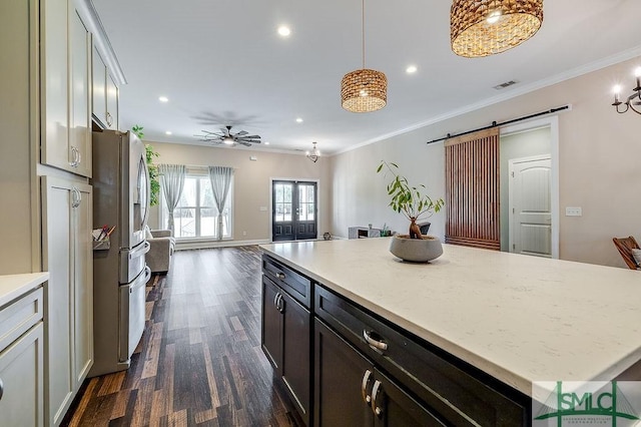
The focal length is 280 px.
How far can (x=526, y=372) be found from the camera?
0.52m

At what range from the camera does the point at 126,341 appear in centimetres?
209

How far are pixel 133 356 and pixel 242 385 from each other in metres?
1.05

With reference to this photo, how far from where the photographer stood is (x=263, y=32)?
9.36 ft

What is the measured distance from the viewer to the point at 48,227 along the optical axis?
1.33 meters

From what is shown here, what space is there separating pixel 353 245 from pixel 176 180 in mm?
6699

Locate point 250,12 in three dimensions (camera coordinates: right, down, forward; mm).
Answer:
(-638, -1839, 2555)

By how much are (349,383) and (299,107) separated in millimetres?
4737

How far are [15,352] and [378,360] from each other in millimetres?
1384

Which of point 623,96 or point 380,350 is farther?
point 623,96

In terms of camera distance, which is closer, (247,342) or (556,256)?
(247,342)

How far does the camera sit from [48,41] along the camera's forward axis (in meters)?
1.34

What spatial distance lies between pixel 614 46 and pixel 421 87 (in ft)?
6.77

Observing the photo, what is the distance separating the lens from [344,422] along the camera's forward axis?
3.63 ft

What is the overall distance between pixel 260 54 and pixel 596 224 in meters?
4.59

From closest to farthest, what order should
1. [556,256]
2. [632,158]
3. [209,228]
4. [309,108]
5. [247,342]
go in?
[247,342]
[632,158]
[556,256]
[309,108]
[209,228]

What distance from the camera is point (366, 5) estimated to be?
2434 millimetres

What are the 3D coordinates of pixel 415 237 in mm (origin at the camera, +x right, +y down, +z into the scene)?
(532, 132, 1568)

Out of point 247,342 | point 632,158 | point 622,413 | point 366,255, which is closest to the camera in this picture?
point 622,413

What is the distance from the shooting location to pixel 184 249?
7.59 metres

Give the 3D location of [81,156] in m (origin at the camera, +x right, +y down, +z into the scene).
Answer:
(-1.50, -0.35, 1.75)

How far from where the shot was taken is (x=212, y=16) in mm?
2611

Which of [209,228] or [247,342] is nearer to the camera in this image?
[247,342]
